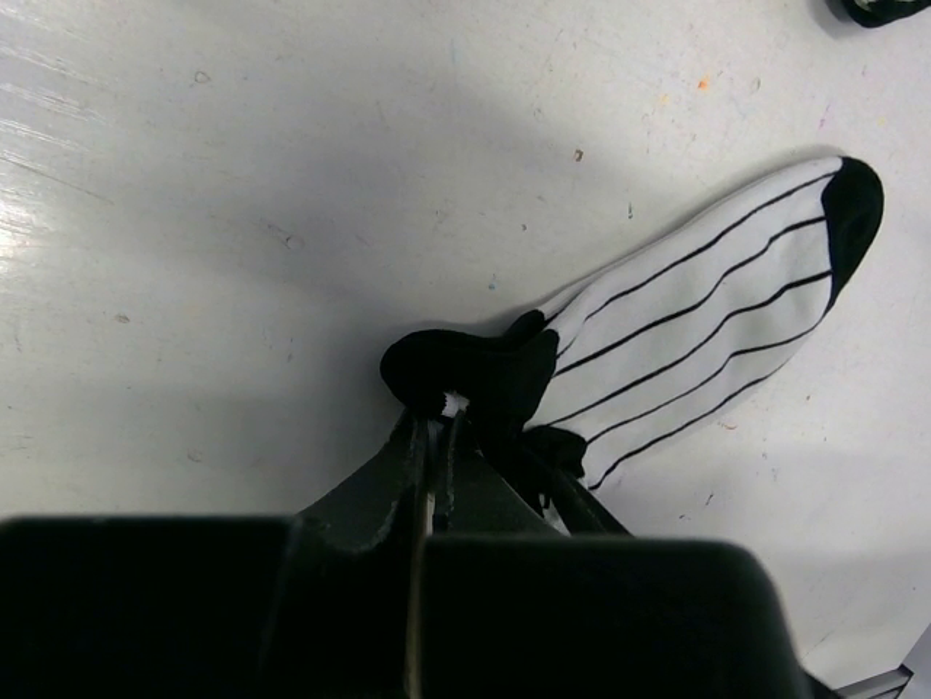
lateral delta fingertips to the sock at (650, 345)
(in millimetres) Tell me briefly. Roughly 66 mm right.
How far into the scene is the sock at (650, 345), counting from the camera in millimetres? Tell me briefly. Approximately 185 mm.
